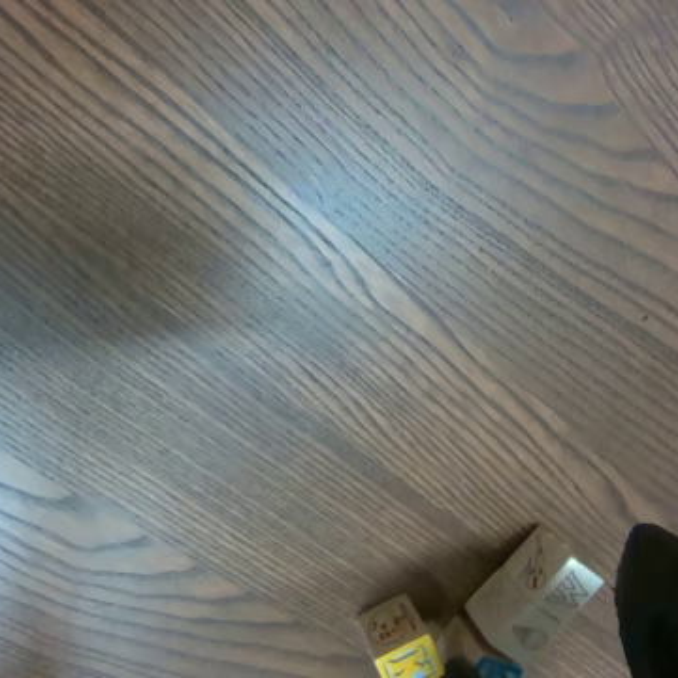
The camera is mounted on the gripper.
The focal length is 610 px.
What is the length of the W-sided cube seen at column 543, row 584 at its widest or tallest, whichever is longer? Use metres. 0.060 m.
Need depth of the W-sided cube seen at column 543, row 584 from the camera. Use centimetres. Looks like 30.1 cm.
